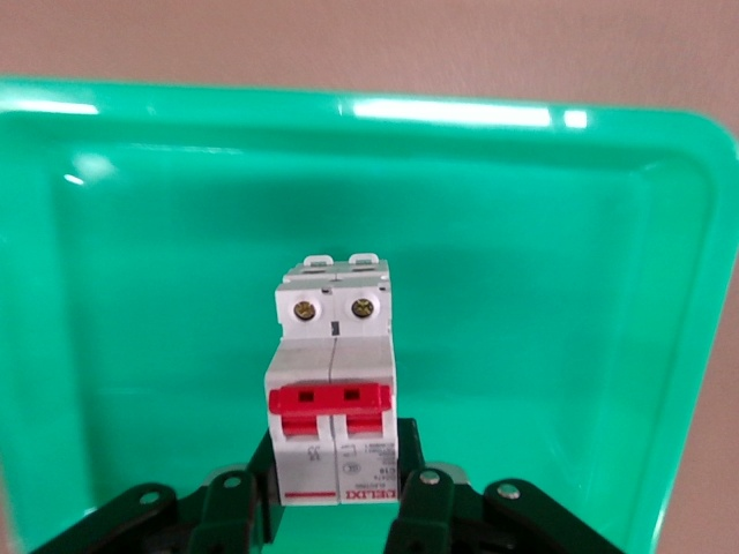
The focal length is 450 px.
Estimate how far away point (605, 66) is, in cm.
18.8
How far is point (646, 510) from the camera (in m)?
0.213
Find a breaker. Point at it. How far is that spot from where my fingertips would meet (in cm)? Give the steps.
Where the fingertips would meet: at (343, 441), depth ≈ 16.4 cm
Breaker: at (329, 380), depth ≈ 12.9 cm
Ahead = object depth − fingertip depth = 12.9 − 16.4 = -3.5 cm
Right of the fingertips ≈ -0.1 cm
Down from the fingertips ≈ -3.1 cm
Distance = √(ahead² + right² + down²) = √((-3.5)² + (-0.1)² + (-3.1)²) = 4.7 cm
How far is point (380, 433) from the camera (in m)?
0.129
